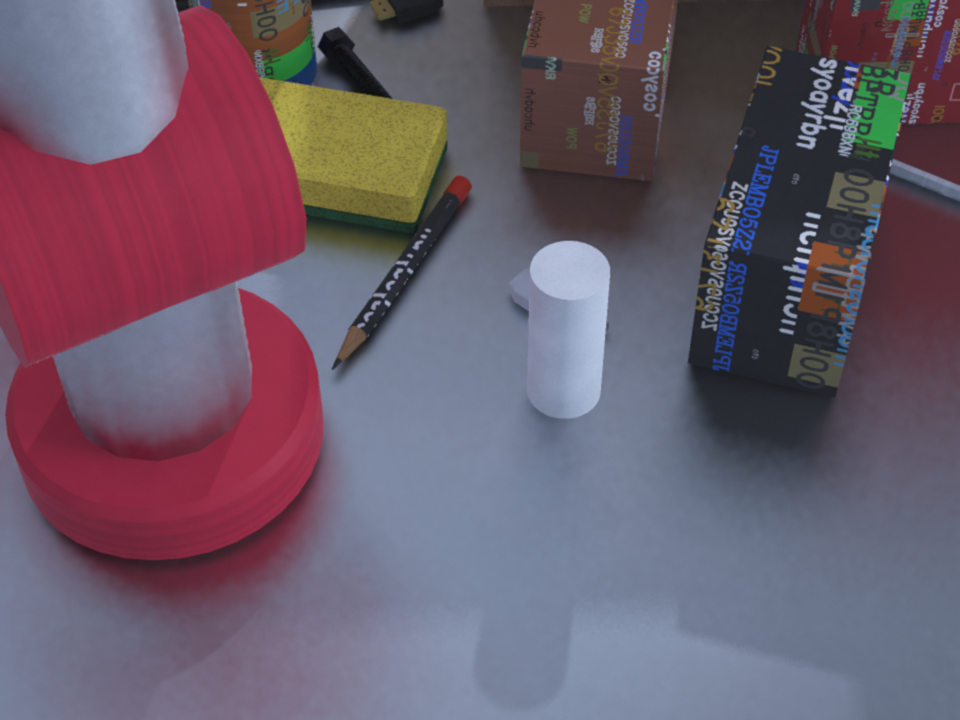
<question>how about the cylinder at (567, 328), is it farther than 10 inches from the camera
(a) No
(b) Yes</question>
<answer>(b) Yes</answer>
<question>How far away does the sponge at (361, 153) sit from the point where this was shot?
(a) 10.5 inches
(b) 15.1 inches
(c) 21.9 inches
(d) 31.6 inches</question>
<answer>(d) 31.6 inches</answer>
<question>Give an estimate of the distance between the box at (595, 85) and the pencil at (404, 266).
(a) 2.5 inches
(b) 4.9 inches</question>
<answer>(b) 4.9 inches</answer>
